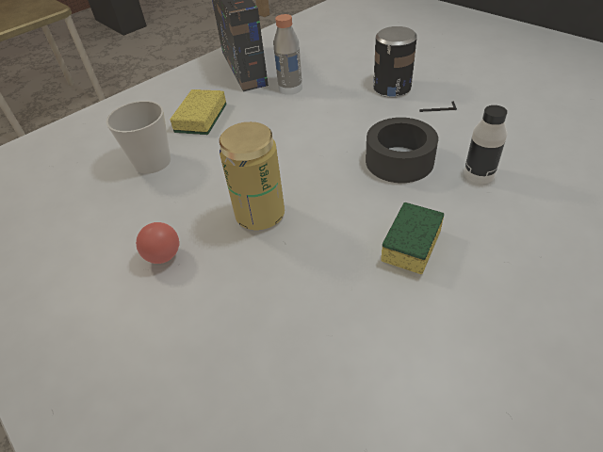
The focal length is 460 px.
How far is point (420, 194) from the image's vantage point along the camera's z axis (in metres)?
0.69

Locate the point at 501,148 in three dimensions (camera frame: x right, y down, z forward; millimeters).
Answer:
(287, -112, 660)

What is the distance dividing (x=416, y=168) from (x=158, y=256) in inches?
15.61

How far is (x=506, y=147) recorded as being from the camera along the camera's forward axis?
2.489ft

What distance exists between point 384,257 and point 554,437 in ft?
0.86

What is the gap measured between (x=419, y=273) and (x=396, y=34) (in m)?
0.48

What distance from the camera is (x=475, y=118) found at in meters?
0.82

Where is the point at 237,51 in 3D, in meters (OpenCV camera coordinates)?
(-0.123, -0.338, 0.886)

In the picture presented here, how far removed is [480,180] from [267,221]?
0.33 metres

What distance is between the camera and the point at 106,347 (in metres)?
0.55

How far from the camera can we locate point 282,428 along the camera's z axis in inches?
18.41

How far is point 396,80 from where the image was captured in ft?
2.82

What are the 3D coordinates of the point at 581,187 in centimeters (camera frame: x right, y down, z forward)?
(41.3, -5.6, 68.0)

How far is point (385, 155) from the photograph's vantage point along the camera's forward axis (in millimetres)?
689

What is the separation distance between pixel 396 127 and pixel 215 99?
35.2 cm

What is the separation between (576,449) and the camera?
0.44m

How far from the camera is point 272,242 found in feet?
2.13

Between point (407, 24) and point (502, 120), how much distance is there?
0.60 meters
